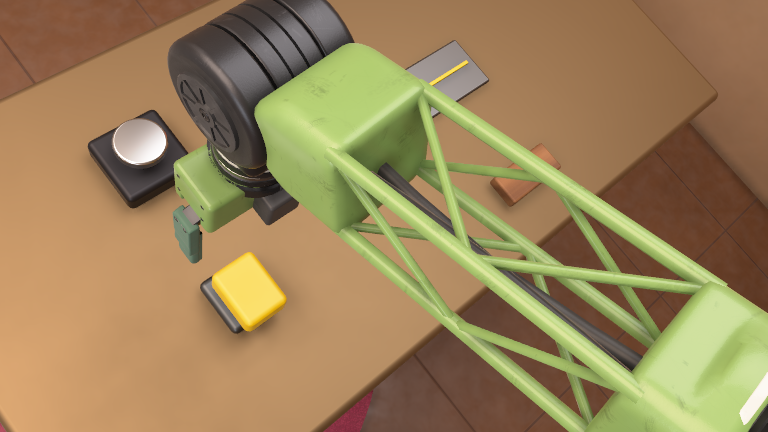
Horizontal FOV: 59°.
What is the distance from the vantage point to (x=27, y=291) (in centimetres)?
80.4

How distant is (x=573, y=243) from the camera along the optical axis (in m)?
1.99

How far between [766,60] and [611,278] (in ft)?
6.57

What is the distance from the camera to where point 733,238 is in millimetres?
2144

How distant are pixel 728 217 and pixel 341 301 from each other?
1729mm

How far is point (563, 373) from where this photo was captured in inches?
72.14

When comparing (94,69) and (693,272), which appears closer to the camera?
(693,272)

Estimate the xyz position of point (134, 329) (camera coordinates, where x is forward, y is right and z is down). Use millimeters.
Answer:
(819, -303, 138)

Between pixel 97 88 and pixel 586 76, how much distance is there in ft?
2.53

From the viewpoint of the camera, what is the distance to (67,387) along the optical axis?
2.554ft

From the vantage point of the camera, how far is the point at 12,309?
31.23 inches

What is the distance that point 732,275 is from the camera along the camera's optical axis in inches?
82.33

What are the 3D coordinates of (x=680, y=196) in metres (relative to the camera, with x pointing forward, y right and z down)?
(2.151, 0.947, -0.062)

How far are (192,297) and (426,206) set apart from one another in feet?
1.87

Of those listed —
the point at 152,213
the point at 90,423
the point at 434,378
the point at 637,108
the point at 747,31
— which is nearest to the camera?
the point at 90,423

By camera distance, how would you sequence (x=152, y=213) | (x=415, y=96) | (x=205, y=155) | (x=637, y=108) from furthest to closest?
(x=637, y=108) → (x=152, y=213) → (x=205, y=155) → (x=415, y=96)

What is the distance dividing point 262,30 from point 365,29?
28.29 inches

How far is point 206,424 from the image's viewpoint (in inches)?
31.55

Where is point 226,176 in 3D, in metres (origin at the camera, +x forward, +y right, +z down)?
(0.489, -0.114, -0.029)

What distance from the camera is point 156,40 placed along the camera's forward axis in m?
0.97

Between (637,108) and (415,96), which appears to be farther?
(637,108)

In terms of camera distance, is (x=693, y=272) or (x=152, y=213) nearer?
(x=693, y=272)

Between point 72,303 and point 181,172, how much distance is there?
16.62 inches
